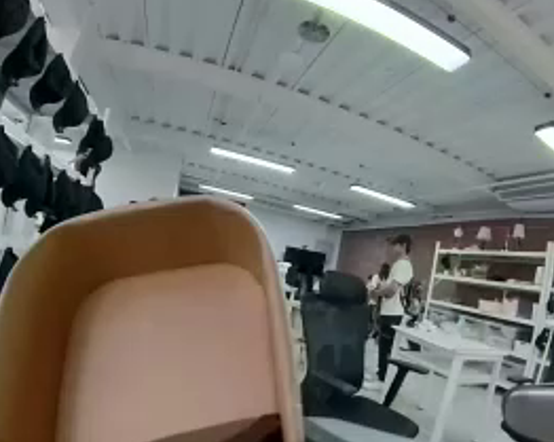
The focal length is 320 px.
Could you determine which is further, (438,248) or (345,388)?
(438,248)

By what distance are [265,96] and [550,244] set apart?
3.788 m

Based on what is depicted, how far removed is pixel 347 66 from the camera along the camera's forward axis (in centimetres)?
270.2

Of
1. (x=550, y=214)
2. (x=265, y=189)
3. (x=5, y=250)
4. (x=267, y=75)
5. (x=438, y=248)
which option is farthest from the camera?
(x=265, y=189)

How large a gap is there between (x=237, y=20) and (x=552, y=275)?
4.320 m

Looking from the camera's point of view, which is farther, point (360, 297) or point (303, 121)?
point (303, 121)

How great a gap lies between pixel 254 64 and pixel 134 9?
118.1 centimetres

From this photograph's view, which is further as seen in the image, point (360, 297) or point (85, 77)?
point (85, 77)

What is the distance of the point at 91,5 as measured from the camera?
2.278 meters

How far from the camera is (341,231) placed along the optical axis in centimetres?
602.9

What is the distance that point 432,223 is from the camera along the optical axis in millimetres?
5252

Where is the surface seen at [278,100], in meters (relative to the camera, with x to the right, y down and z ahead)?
(0.009, -1.258, 3.266)

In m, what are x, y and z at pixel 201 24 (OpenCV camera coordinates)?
(-0.622, -1.656, 2.473)

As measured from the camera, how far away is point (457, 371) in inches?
75.18

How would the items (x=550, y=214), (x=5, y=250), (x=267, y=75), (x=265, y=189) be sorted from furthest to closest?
(x=265, y=189), (x=550, y=214), (x=267, y=75), (x=5, y=250)

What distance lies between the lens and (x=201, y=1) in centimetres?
218.9

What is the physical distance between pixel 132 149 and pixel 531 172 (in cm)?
598.9

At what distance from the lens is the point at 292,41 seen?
252.3 cm

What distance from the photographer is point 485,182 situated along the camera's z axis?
4.126 m

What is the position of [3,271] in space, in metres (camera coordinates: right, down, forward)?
(-1.077, 0.171, 1.025)

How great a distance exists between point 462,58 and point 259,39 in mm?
1619

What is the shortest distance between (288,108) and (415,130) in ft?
4.913

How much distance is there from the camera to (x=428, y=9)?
180.7cm
